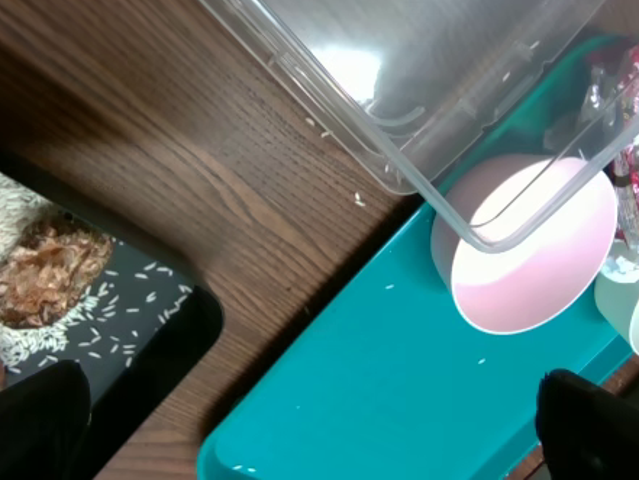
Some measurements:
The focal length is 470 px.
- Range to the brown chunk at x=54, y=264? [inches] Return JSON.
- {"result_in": 8.6}
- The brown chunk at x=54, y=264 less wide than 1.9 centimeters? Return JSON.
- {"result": false}
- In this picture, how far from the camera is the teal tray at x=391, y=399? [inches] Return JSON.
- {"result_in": 14.6}
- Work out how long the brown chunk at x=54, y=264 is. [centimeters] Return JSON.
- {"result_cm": 6.3}
